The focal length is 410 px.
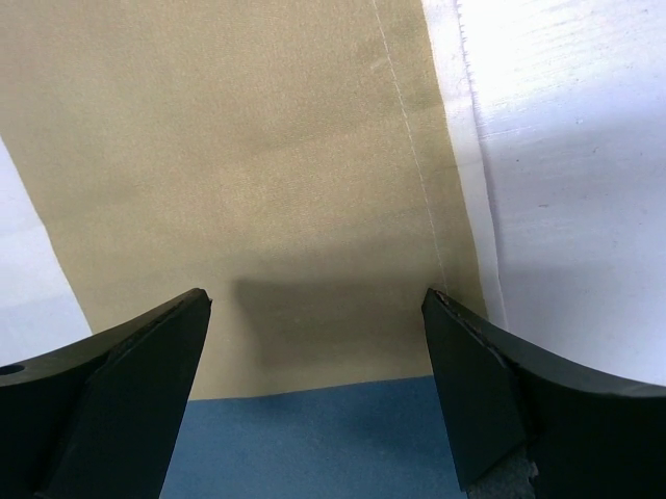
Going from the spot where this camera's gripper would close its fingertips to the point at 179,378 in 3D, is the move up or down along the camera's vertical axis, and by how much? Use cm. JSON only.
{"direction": "down", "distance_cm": 2.1}

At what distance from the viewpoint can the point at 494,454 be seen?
8.8 centimetres

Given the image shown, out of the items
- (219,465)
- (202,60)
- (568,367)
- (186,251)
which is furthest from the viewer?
(219,465)

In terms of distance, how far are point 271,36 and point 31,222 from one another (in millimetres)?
140

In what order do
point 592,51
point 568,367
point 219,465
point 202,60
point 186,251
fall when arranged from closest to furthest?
point 568,367, point 592,51, point 202,60, point 186,251, point 219,465

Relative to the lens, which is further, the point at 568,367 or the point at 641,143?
the point at 641,143

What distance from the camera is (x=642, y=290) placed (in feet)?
0.431

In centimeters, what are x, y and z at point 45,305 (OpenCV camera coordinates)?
(-14.1, 2.4, 19.7)

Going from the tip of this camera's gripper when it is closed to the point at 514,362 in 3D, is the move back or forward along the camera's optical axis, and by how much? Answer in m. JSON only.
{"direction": "back", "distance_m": 0.066}

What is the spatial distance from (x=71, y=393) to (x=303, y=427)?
12.5 centimetres

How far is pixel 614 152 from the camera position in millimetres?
122

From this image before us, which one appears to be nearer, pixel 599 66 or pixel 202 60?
pixel 599 66

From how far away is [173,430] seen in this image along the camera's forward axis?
119 millimetres

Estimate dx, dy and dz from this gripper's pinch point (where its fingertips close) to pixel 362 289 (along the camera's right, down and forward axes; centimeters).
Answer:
(1.7, -0.4, 0.5)

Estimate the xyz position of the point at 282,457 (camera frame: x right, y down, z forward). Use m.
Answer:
(-0.024, 0.094, 0.189)

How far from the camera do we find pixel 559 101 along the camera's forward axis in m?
0.122

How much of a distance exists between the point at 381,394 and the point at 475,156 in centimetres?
9.9

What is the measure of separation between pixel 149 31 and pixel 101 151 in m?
0.051

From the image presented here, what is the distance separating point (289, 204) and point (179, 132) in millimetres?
51

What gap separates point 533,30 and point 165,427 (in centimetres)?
15.6

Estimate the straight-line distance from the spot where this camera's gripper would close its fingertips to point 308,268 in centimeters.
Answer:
1.4

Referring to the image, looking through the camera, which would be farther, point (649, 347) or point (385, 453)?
point (385, 453)

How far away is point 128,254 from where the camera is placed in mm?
177

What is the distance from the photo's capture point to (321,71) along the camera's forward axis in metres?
0.136

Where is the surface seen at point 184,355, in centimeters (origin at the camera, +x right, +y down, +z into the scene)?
(-4.6, 3.1, 12.7)

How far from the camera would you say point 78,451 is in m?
0.075

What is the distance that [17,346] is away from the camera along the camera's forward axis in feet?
0.687
